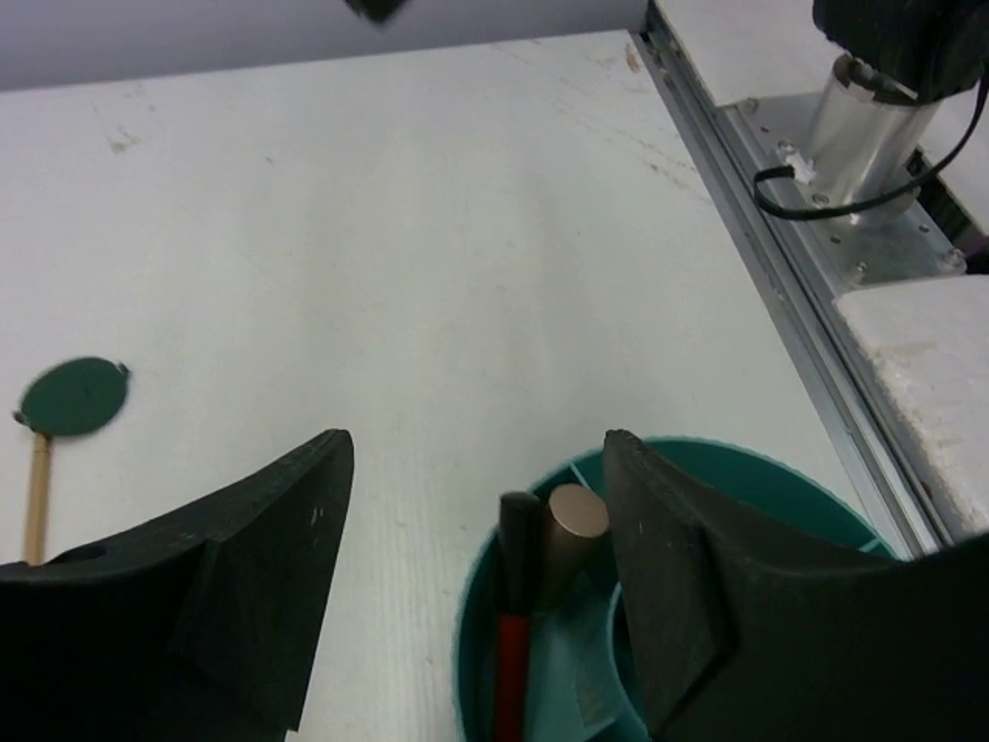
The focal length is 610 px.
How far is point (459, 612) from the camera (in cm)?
18.6
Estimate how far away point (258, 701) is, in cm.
9.4
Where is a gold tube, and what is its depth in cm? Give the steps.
Position in the image: (572, 529)
Opposite edges: (544, 546), (594, 551)
Size in the image = sqrt((594 - 544)^2 + (551 - 546)^2) = 50 px
Real size ≈ 1.6 cm
Depth = focal length * real size / size in the image = 610 * 1.6 / 50 = 19.5 cm
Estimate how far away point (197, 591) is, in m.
0.075
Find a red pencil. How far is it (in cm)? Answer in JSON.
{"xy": [513, 642], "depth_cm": 19.8}
